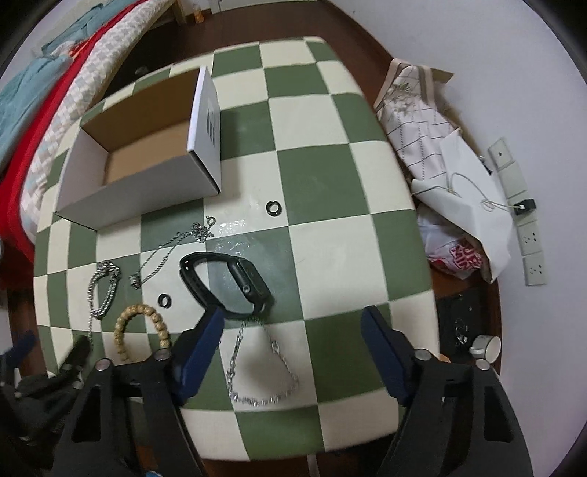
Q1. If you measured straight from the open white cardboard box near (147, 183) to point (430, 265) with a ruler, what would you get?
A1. 73.3 centimetres.

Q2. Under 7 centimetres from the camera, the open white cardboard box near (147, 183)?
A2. No.

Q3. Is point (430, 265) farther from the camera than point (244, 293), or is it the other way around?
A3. Point (430, 265).

